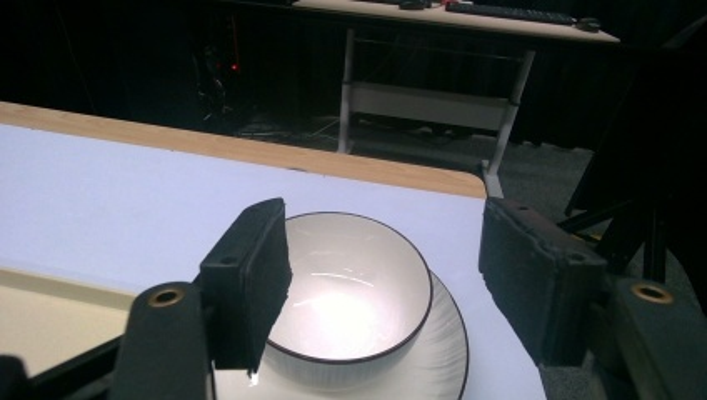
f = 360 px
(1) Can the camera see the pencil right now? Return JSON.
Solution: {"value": false}
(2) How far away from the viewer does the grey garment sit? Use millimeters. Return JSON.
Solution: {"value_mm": null}
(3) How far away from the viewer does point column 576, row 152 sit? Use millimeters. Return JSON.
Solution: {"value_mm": 2150}
